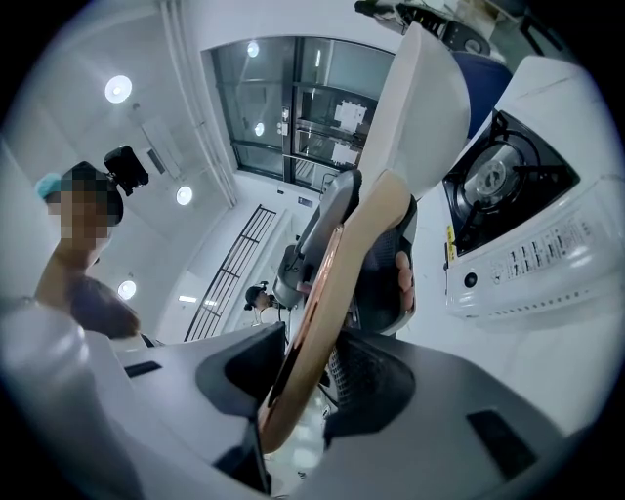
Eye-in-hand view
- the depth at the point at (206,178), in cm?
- 392.6cm
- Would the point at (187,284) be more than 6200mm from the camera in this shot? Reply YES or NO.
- NO
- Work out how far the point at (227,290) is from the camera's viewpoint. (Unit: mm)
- 3794mm
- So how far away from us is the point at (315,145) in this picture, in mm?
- 2745mm
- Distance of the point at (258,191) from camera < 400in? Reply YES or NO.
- YES
